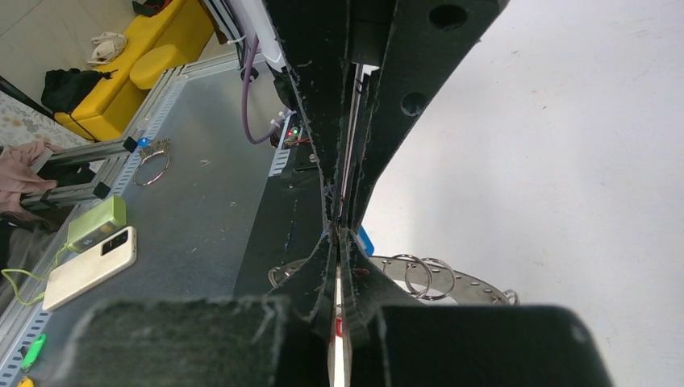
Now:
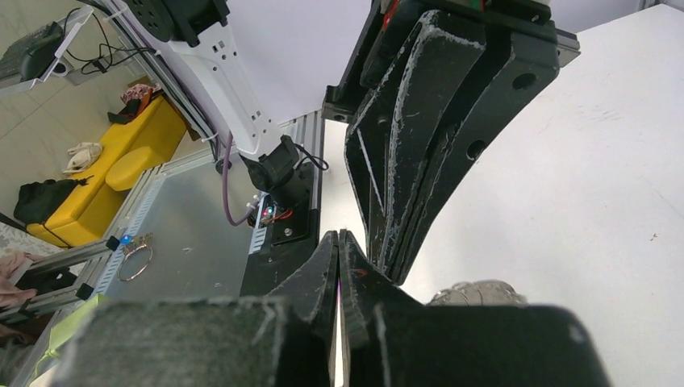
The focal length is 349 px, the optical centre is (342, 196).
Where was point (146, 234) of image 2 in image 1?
[164, 139]
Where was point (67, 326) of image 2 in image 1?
[84, 223]
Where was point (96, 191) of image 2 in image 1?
[120, 87]
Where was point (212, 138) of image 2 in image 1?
[239, 41]
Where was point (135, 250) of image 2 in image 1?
[152, 155]
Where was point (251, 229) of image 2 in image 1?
[273, 149]
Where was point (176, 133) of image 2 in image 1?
[202, 32]
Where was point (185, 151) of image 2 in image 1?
[211, 53]
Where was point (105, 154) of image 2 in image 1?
[129, 47]
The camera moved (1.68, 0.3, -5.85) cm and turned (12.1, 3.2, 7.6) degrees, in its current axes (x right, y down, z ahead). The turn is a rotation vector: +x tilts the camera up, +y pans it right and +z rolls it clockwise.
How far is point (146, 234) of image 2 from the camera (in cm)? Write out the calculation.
Match in image 1: (164, 139)
Lens distortion: small
Without the rotation = (164, 139) rotated by (-12.1, -3.2, -7.6) degrees = (138, 238)
Shift in x = 138 - 146 = -8 px, too small to triangulate
Depth: about 78.7 cm
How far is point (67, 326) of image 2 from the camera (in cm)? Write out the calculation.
Match in image 1: (84, 223)
Lens distortion: small
Without the rotation = (84, 223) rotated by (-12.1, -3.2, -7.6) degrees = (49, 342)
Shift in x = 49 - 67 = -18 px
Pixels from centre = 49 - 342 = -293 px
Depth = (focal length * move right - pixels from centre * move ahead) / shift = (349 * 1.68 - (-293) * (-5.85)) / (-18) = (586.32 - 1714.05) / (-18) = -1127.73 / (-18) = 62.7 cm
